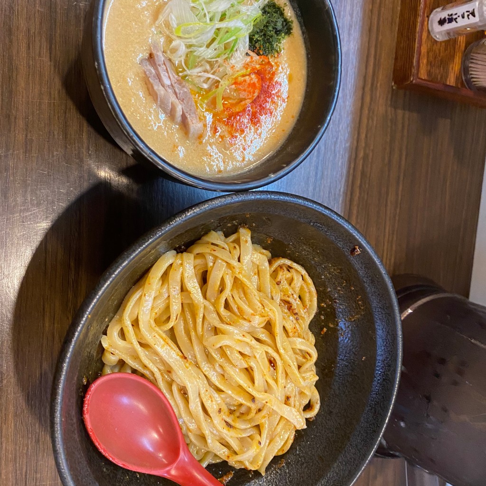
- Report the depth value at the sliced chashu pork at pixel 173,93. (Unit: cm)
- 40.6 cm, roughly.
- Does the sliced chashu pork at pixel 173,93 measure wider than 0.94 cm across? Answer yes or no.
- Yes
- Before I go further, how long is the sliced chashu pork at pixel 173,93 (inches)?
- Best guess, 2.6 in.
